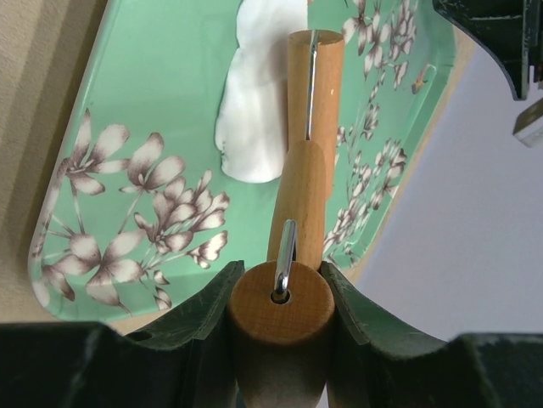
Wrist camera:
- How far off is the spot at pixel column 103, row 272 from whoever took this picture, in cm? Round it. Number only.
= 19
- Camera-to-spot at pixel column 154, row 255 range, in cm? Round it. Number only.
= 22
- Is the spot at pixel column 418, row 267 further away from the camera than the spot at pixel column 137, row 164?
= Yes.
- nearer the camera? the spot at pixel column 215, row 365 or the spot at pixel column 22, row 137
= spot at pixel column 215, row 365
